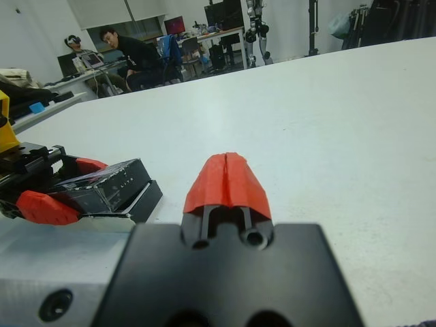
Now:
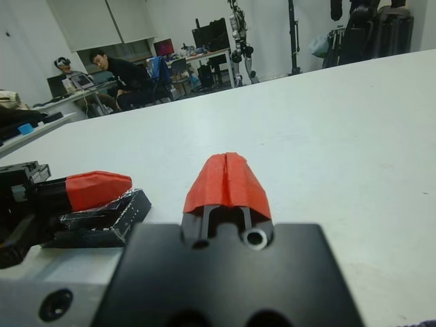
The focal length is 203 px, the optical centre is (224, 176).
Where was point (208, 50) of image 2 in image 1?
[221, 28]
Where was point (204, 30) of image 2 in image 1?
[217, 7]
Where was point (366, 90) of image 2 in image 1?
[392, 75]
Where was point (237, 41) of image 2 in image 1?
[252, 19]
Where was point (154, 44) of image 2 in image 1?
[165, 22]
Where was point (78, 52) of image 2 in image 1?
[88, 29]
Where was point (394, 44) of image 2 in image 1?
[420, 27]
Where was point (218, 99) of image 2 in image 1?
[230, 80]
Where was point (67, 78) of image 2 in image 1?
[78, 57]
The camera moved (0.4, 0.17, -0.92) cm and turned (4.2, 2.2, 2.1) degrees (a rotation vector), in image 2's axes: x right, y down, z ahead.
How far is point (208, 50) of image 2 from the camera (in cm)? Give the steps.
Same point in image 1: (221, 28)
Lens distortion: small
With the camera's turn undone = (221, 28) rotated by (-4.2, -2.2, -2.1) degrees = (209, 50)
Parallax in x = 209 − 208 = 1 px, too small to triangulate
Depth by eye ≈ 374.9 cm
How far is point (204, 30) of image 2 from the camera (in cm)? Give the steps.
Same point in image 1: (217, 7)
Lens distortion: small
With the camera's turn undone = (217, 7) rotated by (-4.2, -2.2, -2.1) degrees = (204, 31)
Parallax in y = 31 − 30 = 1 px, too small to triangulate
Depth by eye ≈ 358.0 cm
